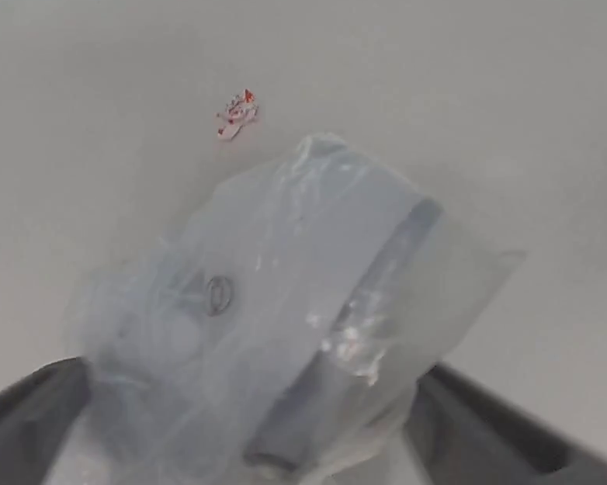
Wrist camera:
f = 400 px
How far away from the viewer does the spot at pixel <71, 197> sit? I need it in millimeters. It's roughly 163 millimeters from the lens.
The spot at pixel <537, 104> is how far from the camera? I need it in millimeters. About 180 millimeters.
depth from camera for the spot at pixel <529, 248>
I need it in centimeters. 15 centimeters, roughly.
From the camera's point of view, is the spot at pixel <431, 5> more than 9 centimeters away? Yes
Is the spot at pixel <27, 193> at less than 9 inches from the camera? Yes
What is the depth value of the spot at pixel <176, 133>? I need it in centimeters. 18 centimeters.
